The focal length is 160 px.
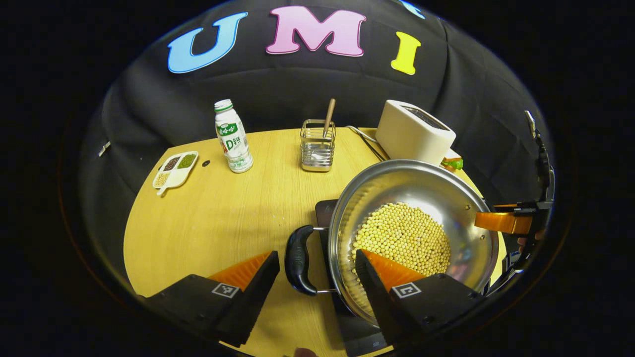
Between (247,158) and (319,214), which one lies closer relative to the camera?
(319,214)

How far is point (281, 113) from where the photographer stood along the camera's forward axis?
0.565 m

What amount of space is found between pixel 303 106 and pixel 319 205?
490 mm

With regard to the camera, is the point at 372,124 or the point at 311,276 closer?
the point at 311,276

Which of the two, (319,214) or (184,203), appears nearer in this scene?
(319,214)

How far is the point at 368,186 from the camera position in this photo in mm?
199

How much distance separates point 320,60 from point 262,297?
2.213ft

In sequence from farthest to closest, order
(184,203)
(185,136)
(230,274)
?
(185,136) → (184,203) → (230,274)

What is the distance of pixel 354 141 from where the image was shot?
0.501 meters

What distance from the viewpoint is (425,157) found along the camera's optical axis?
0.990 ft

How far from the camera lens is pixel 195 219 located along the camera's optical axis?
26.5 cm

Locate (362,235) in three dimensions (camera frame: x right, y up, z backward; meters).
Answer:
(0.062, -0.083, -0.198)

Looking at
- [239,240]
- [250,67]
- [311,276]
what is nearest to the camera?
[311,276]

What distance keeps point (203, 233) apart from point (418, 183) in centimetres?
41.2

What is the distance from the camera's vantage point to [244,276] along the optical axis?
87 millimetres

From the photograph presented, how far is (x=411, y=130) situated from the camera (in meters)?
0.311

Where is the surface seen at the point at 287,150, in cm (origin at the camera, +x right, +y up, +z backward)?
(-8.6, 10.1, -45.1)

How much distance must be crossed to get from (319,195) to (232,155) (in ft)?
0.749

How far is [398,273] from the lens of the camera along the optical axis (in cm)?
8.7

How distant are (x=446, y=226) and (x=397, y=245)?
11.6cm

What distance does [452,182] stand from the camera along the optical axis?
7.54 inches

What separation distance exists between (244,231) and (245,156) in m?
0.205

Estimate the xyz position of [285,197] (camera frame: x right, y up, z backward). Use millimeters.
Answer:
(-66, -39, -327)
